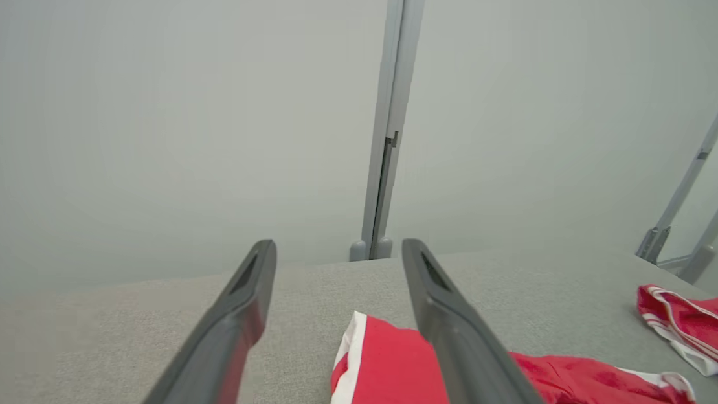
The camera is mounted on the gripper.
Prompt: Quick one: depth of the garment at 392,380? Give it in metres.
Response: 0.237 metres

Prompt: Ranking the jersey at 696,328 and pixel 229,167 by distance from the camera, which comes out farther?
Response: Pixel 229,167

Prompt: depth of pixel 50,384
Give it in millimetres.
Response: 240 millimetres

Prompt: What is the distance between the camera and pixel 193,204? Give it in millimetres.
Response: 610 millimetres

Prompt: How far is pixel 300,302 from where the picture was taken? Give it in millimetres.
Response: 368 millimetres

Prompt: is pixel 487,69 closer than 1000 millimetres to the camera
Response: Yes

